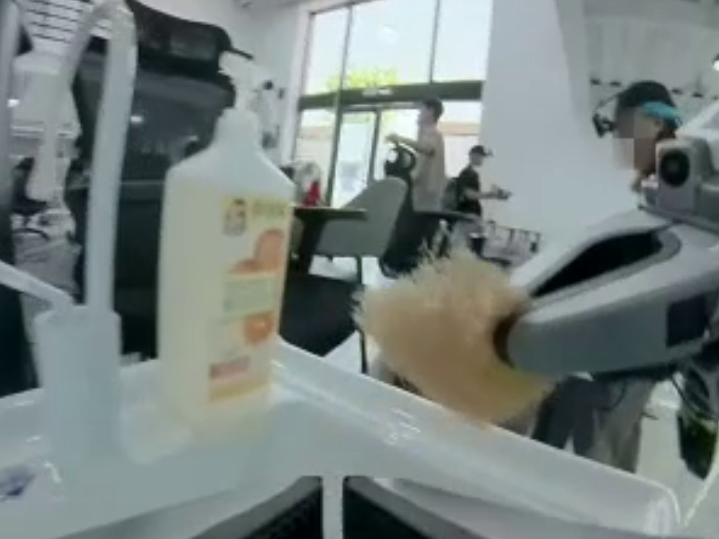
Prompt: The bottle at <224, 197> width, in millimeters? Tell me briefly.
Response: Edge to edge, the bottle at <224, 197> spans 103 millimeters.

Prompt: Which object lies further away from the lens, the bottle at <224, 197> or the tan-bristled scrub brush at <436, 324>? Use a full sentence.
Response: In terms of distance to the camera, between the bottle at <224, 197> and the tan-bristled scrub brush at <436, 324> the larger belongs to the bottle.

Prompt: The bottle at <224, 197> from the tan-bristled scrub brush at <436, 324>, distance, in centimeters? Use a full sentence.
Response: The distance from the bottle at <224, 197> to the tan-bristled scrub brush at <436, 324> is 19.7 centimeters.

